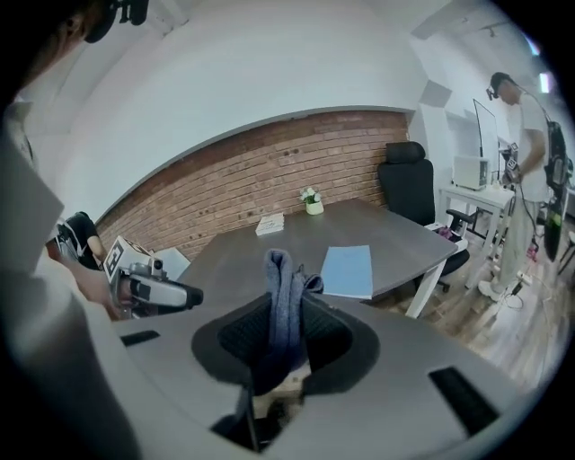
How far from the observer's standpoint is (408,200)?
81.7 centimetres

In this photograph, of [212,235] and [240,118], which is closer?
[240,118]

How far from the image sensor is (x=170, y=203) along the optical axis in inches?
37.31

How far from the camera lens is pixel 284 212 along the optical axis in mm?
1031

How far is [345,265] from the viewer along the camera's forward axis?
397 mm

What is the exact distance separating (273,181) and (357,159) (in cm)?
66.2

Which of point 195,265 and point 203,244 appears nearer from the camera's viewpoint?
point 195,265

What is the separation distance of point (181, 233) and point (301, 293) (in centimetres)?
135.1

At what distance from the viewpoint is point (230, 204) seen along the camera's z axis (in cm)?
98.8

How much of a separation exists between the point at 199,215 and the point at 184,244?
14.43 inches

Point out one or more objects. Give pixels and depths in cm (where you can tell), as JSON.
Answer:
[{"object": "person", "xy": [526, 198]}, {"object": "cloth", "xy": [280, 278], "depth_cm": 10.4}, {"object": "notebook", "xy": [349, 269], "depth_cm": 37.8}]

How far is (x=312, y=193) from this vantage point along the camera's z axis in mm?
826

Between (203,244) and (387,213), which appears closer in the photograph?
(387,213)

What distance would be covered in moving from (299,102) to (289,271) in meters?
0.959

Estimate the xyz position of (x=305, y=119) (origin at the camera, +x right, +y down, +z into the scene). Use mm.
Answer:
(134, -763, 793)

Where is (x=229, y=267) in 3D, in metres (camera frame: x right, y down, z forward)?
(-0.257, 0.176, 0.571)

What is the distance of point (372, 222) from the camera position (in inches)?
23.84

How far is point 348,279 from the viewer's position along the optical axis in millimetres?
345
